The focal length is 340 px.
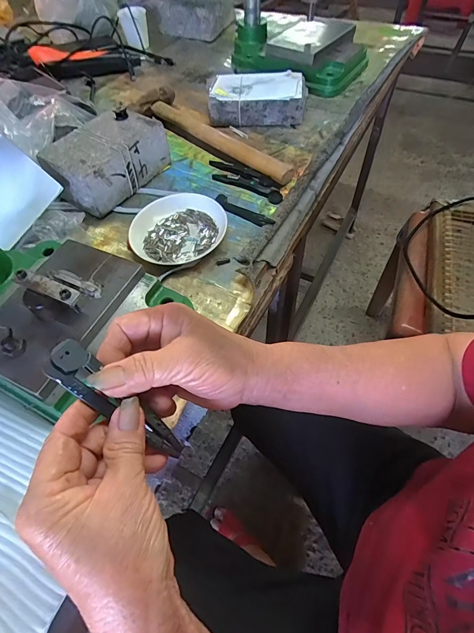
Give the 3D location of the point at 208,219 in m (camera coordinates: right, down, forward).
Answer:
(-0.036, -0.123, 0.435)

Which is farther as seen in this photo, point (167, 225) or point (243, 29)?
point (243, 29)

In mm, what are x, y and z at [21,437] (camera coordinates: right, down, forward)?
(-188, 106, 300)

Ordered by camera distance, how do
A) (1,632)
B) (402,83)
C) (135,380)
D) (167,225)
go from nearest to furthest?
1. (135,380)
2. (1,632)
3. (167,225)
4. (402,83)

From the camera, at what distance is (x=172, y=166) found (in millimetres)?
510

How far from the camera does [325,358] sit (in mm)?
252

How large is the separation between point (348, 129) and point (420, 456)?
472mm

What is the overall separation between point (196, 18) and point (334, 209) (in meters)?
0.713

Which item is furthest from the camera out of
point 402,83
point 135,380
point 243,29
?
point 402,83

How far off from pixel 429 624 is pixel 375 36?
2.982 feet

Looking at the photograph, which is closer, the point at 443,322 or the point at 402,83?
the point at 443,322

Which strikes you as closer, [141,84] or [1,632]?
[1,632]

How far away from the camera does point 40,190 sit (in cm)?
42.3

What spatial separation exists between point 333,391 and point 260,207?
28.1 cm

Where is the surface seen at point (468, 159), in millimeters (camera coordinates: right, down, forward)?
(833, -563, 1232)

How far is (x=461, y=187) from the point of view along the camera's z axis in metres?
1.186

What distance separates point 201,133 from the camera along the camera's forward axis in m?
0.515

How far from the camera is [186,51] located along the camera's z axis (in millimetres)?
694

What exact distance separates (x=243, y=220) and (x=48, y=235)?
24.0 cm

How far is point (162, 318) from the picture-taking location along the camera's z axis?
0.221 meters

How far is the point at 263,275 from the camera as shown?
0.408 metres

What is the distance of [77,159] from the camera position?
424 millimetres

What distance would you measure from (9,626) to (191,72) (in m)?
0.804
